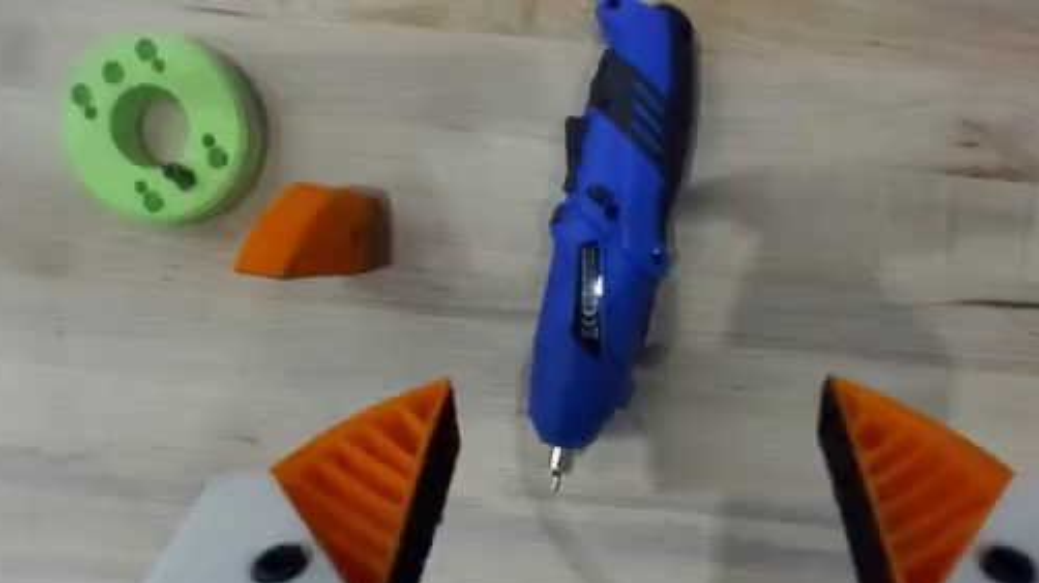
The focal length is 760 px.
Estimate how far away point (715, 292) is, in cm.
37.2
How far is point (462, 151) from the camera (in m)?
0.368
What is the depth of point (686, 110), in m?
0.334
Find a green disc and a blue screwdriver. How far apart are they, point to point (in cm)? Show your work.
Green disc: pixel (139, 71), depth ≈ 34.9 cm
Blue screwdriver: pixel (630, 135), depth ≈ 32.7 cm
Gap across the image ≈ 22.9 cm
Depth gap = 34.9 - 32.7 = 2.2 cm
Total distance = √(gap across the image² + depth gap²) = √(22.9² + 2.2²) = 23.0 cm
